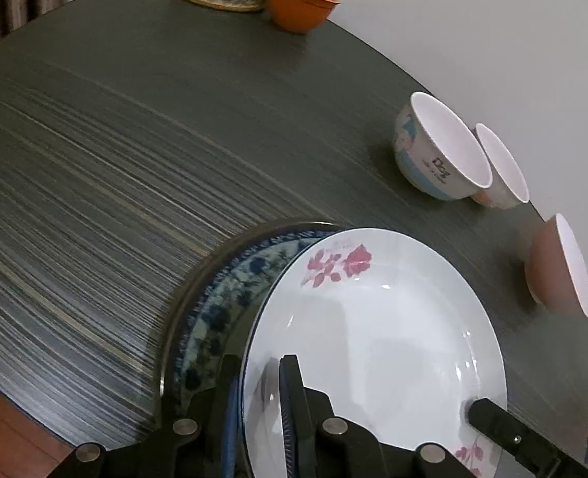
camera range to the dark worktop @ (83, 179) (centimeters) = 16.7
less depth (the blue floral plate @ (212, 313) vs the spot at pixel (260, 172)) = blue floral plate @ (212, 313)
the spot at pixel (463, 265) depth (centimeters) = 29.4
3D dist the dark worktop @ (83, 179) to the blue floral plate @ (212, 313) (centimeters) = 11.9
